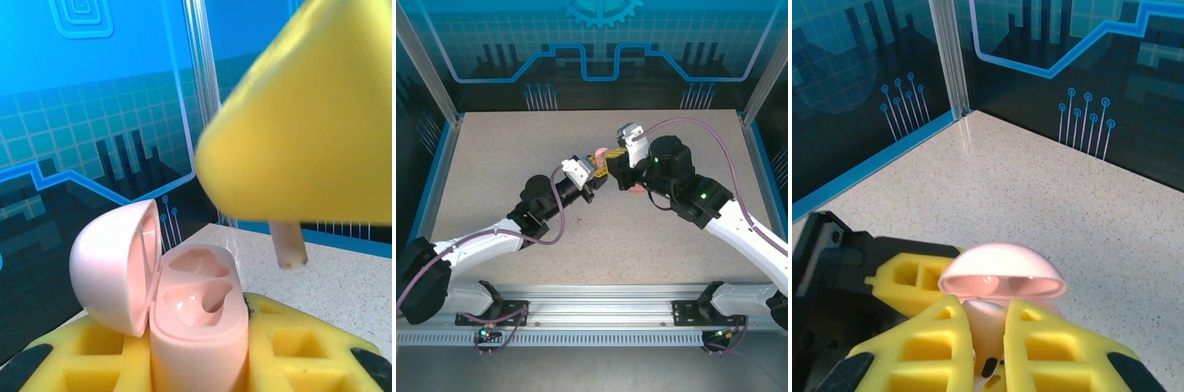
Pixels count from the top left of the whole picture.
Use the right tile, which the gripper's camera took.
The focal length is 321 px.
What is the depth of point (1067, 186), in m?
0.624
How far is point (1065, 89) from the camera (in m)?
0.644
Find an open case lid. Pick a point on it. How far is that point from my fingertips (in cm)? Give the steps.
Where the fingertips would meet: pixel (988, 317), depth ≈ 9.3 cm
Open case lid: pixel (1004, 273), depth ≈ 11.0 cm
Ahead = object depth - fingertip depth = 11.0 - 9.3 = 1.7 cm
Right of the fingertips ≈ 0.5 cm
Down from the fingertips ≈ -0.9 cm
Distance = √(ahead² + right² + down²) = √(1.7² + 0.5² + (-0.9)²) = 2.0 cm
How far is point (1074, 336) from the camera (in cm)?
6.9
